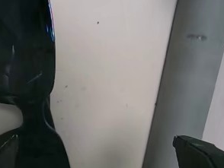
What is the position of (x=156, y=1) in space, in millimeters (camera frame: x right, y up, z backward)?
(25, 47, -187)

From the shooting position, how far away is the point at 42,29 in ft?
0.463

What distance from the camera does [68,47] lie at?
0.166 m

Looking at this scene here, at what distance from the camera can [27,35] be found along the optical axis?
13.9 cm

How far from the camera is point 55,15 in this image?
0.160 metres

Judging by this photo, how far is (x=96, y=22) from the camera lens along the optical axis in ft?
0.563

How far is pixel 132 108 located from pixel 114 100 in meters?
0.014

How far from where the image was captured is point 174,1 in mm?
193

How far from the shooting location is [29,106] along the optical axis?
0.472ft

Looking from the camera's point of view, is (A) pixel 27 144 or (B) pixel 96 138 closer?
(A) pixel 27 144

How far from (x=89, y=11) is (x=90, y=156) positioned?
8.5 centimetres

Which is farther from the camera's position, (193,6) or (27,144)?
(193,6)

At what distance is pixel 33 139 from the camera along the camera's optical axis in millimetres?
143

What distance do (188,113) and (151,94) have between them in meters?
0.025

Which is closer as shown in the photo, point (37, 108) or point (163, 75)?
point (37, 108)

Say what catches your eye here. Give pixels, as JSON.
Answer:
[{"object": "black sunglasses", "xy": [16, 91]}]

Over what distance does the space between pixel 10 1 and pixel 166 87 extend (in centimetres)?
10.8

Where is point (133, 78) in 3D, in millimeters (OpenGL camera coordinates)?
(13, 3, -188)
